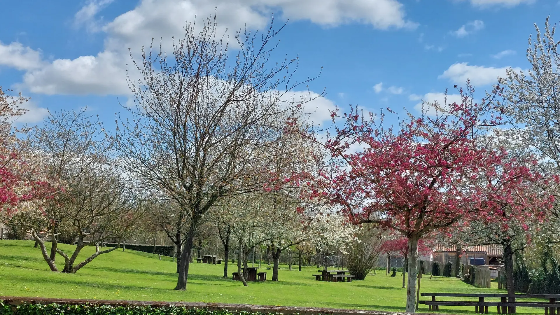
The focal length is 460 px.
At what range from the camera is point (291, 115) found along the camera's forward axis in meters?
13.4

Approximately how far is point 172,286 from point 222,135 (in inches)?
284

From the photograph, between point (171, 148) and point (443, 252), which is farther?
point (443, 252)

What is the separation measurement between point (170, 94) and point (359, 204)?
276 inches

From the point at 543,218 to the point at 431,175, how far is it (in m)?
2.78

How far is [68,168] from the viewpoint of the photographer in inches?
904

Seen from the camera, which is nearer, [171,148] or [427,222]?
[427,222]

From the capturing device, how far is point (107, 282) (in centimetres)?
1683

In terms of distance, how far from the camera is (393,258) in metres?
50.8

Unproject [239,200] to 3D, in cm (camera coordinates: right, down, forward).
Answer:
(-115, 123, 1304)

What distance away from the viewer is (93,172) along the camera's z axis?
23.4 metres

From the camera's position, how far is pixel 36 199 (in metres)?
15.2

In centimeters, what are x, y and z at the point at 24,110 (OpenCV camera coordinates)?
(-709, -132, 1271)

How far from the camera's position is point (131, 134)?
540 inches

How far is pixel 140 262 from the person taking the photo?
32906 mm

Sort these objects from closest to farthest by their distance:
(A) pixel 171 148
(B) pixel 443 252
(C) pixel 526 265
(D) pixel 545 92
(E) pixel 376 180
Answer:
(E) pixel 376 180 → (D) pixel 545 92 → (A) pixel 171 148 → (C) pixel 526 265 → (B) pixel 443 252

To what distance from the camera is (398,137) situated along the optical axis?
9461 millimetres

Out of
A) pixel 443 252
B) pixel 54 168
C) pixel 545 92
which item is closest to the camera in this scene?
pixel 545 92

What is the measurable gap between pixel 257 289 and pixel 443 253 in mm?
33353

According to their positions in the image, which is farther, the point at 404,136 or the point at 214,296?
the point at 214,296

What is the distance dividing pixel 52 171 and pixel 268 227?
1043cm

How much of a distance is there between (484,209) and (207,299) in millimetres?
7900

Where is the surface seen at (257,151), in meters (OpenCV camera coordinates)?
(-0.69, -0.18, 14.38)
